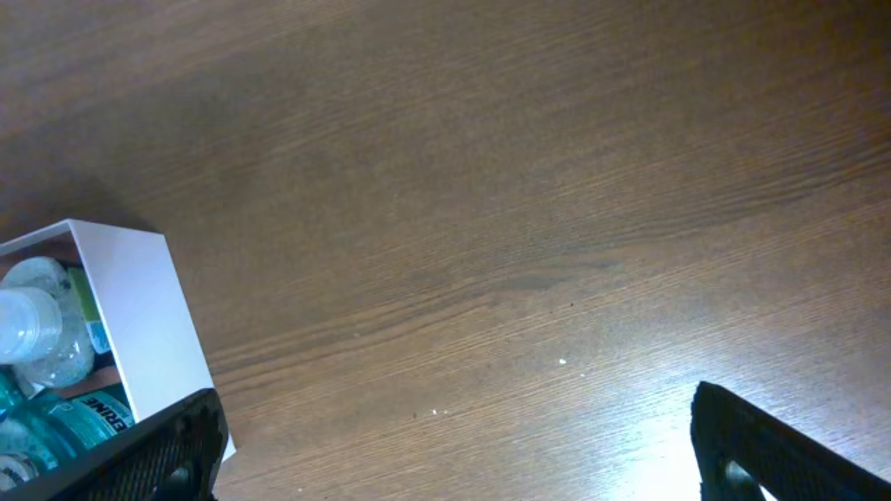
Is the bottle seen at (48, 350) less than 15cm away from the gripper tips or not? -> no
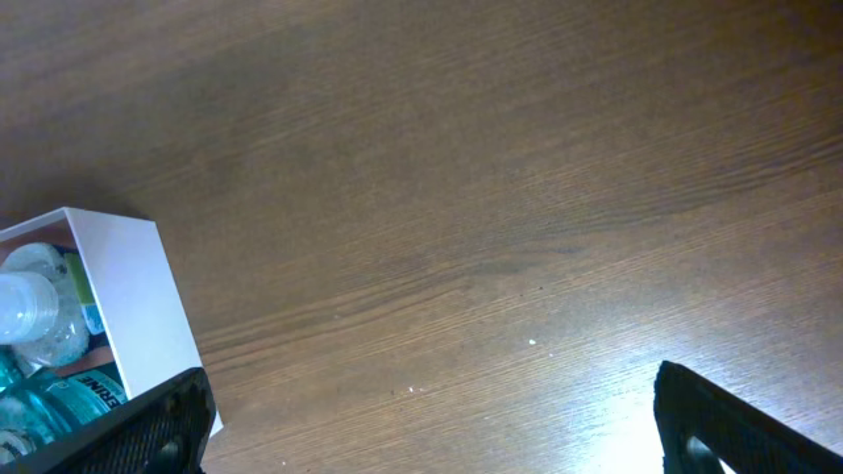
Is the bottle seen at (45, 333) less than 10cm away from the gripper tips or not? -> no
